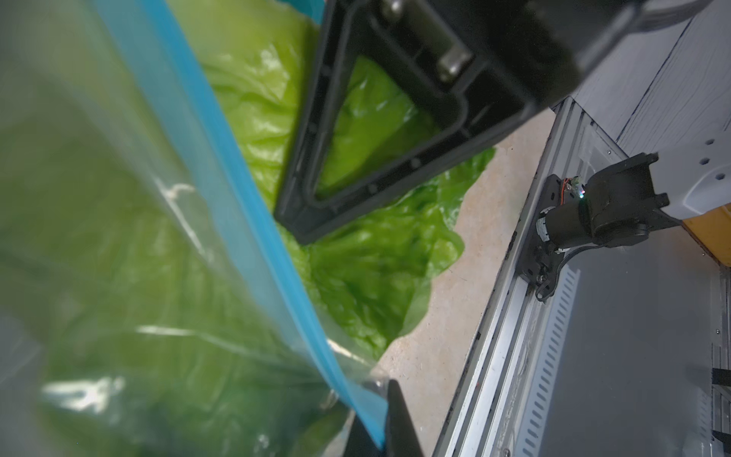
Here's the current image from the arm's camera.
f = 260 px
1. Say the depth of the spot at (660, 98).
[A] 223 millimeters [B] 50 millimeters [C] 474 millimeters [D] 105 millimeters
C
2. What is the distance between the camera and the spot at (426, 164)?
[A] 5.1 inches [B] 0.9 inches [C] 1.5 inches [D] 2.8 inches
D
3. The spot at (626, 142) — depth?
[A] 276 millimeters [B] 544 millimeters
B
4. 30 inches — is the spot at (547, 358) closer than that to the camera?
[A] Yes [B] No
A
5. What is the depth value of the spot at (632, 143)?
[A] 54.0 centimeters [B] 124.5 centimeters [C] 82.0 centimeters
A
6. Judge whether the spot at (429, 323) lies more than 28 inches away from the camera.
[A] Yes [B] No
B
